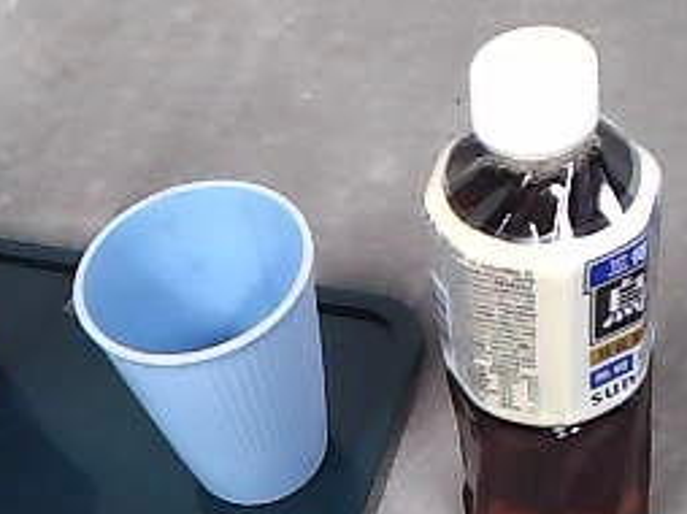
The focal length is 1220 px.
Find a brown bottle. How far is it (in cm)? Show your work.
Location: (542, 307)
Endpoints: (436, 305), (653, 305)
Span in the image = 653 - 436 = 217 px
Real span ≈ 5.8 cm
Distance = focal length * real span / span in the image = 1220 * 5.8 / 217 = 32.6 cm
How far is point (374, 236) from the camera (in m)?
0.551
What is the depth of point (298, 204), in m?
0.575
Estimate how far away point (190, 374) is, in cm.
39.2
